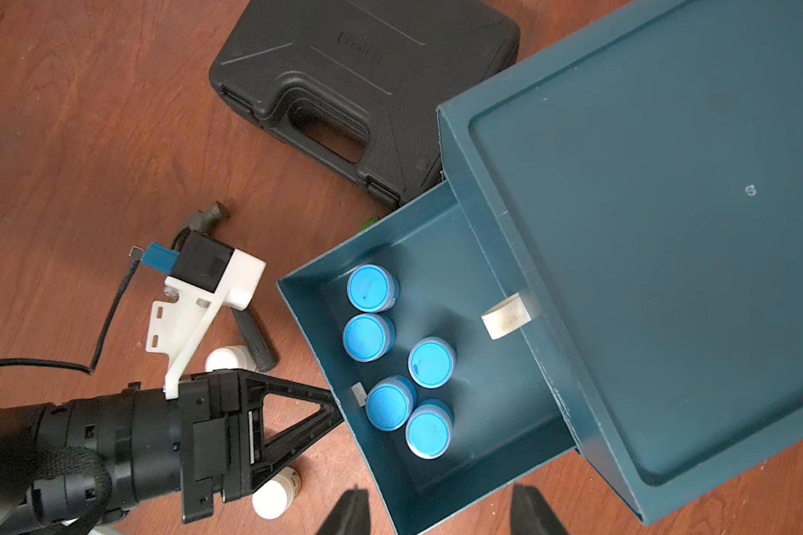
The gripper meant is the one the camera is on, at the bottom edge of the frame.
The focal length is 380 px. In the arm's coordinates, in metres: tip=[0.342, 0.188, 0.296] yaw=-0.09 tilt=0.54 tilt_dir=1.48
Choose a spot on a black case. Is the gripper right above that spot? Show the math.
Black case: at (350, 47)
Going straight down, the gripper lands at: (450, 386)
Error right in the picture ~ -0.088 m
Error up in the picture ~ 0.272 m
Picture right, in the arm's axes = (cos(yaw), sin(yaw)) = (cos(-0.09), sin(-0.09)) = (0.996, -0.090)
Picture up, in the arm's axes = (-sin(yaw), cos(yaw)) = (0.090, 0.996)
Move = error right * picture right + error up * picture up = -0.088 * (0.996, -0.090) + 0.272 * (0.090, 0.996) = (-0.063, 0.279) m
Target = tip + move = (0.342, 0.188) + (-0.063, 0.279) = (0.279, 0.467) m
Distance to move = sqrt((-0.063)**2 + 0.279**2) = 0.286 m
Lined up (within 0.02 m)? 0.286 >= 0.02, so no
